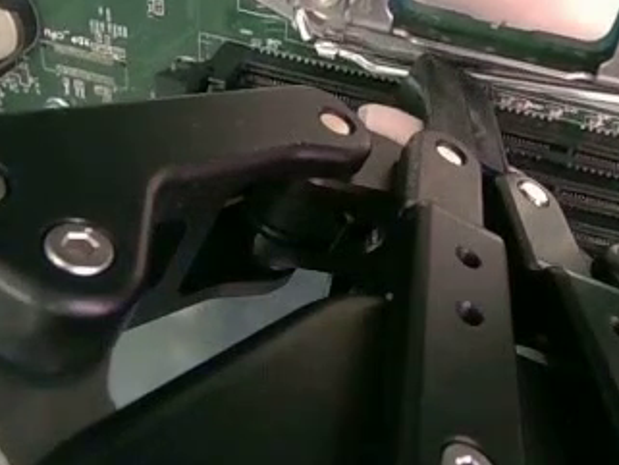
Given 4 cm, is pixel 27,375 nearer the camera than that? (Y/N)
N
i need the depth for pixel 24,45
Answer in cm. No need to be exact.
18 cm
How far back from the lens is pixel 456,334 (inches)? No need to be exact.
3 in
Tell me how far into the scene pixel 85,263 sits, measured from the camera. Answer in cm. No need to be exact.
7 cm
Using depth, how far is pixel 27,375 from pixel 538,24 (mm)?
103 mm
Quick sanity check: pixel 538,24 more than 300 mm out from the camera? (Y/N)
N
